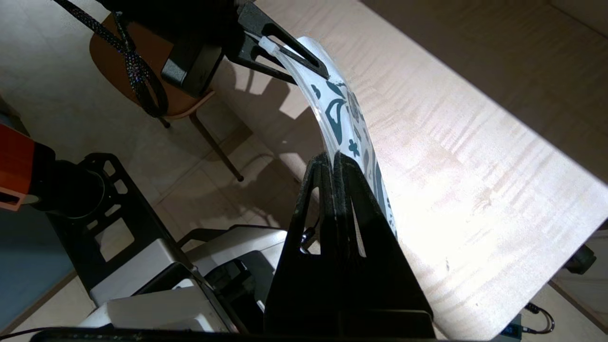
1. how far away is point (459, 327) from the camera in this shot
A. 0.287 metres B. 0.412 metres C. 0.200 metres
A
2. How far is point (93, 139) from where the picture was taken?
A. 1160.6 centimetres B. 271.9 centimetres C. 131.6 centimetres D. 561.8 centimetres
C
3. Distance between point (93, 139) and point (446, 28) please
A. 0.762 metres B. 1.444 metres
B
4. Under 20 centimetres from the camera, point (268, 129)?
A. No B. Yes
A
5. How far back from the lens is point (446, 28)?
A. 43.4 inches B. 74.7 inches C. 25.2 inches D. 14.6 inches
D
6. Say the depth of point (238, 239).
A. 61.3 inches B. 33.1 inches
B
